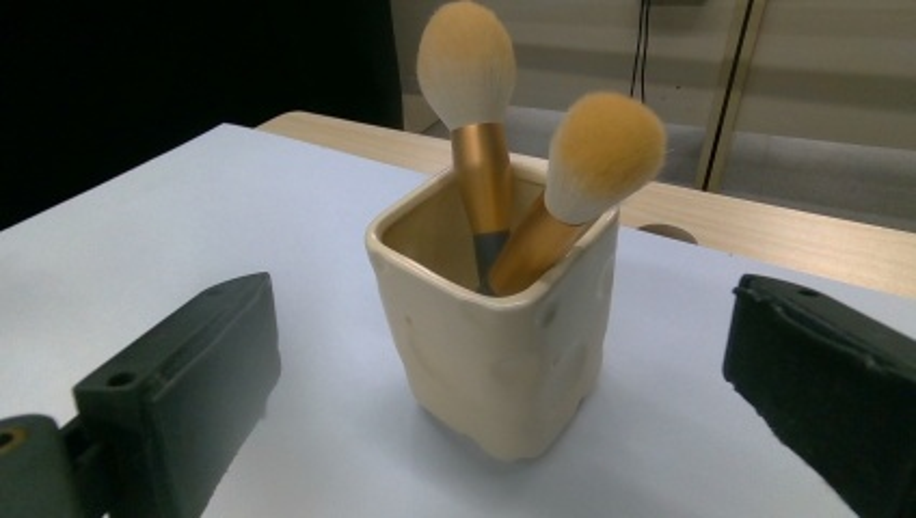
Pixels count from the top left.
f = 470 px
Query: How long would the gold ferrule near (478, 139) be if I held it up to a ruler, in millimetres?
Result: roughly 44 mm
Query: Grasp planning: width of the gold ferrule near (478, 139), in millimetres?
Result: roughly 22 mm
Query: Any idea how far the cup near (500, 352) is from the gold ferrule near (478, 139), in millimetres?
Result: roughly 88 mm
